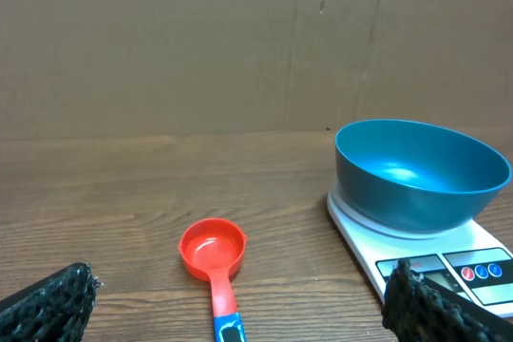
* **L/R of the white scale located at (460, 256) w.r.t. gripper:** right
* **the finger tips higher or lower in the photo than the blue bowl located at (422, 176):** lower
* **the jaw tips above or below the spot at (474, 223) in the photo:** below
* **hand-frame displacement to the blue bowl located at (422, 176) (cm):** 23 to the right, then 10 down, then 28 forward
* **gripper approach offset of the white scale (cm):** 16
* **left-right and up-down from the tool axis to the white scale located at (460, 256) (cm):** 21 to the right, then 14 down
